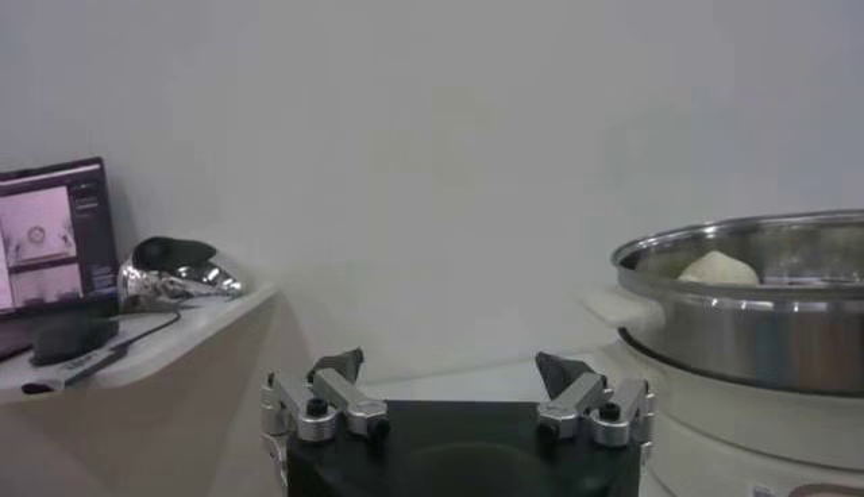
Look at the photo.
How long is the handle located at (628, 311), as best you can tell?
about 3.0 in
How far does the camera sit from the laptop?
about 29.0 in
